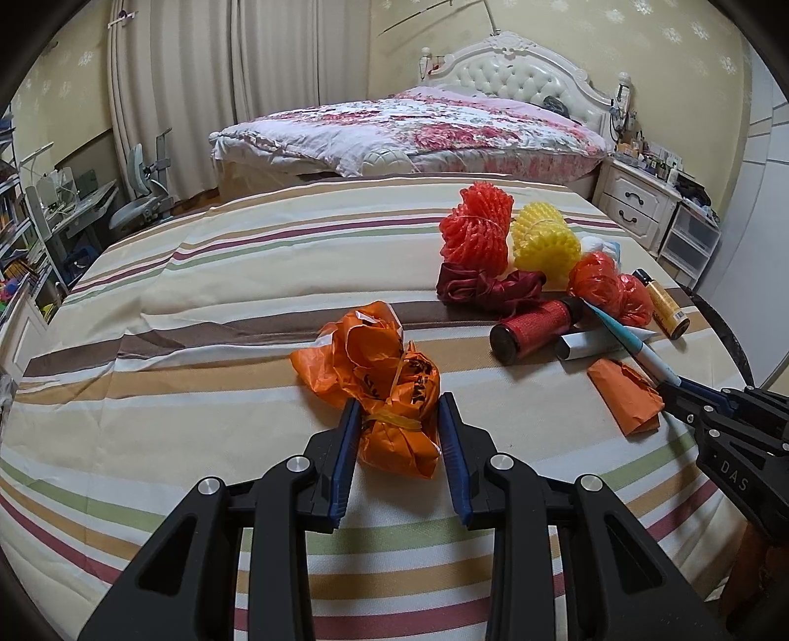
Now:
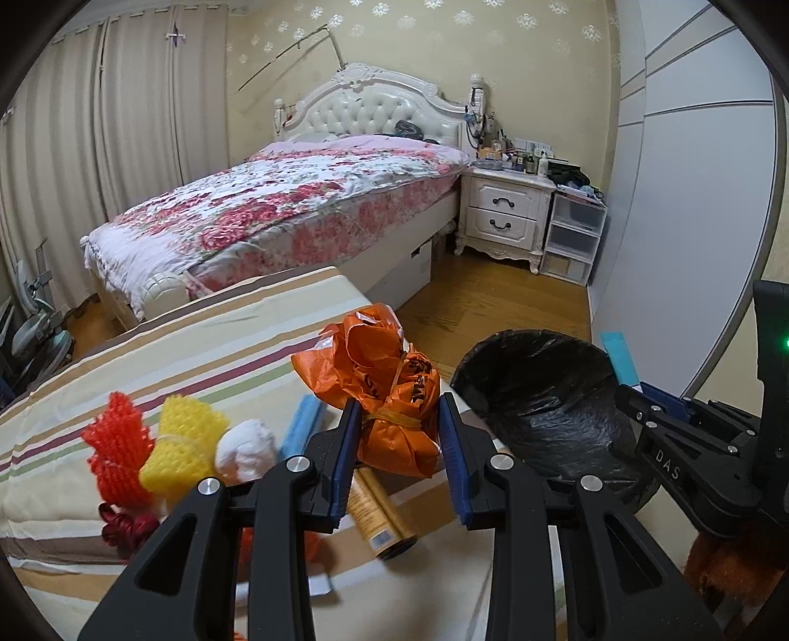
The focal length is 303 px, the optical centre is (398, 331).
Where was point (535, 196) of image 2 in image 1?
[663, 201]
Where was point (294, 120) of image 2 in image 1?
[441, 70]
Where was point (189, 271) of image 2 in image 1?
[408, 157]
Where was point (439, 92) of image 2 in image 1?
[588, 80]
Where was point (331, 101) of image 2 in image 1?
[481, 61]
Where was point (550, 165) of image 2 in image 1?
[679, 177]
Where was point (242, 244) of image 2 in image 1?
[451, 153]
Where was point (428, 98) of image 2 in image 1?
[577, 82]
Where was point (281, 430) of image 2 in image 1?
hidden
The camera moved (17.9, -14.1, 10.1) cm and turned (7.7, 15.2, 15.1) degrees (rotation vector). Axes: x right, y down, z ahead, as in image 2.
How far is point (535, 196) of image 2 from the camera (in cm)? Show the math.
Match in image 1: (663, 201)
Lens distortion: too large to triangulate
Depth by eye: about 142.8 cm
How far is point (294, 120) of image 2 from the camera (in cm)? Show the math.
Match in image 1: (441, 70)
Lens distortion: too large to triangulate
Depth by eye: about 213.4 cm
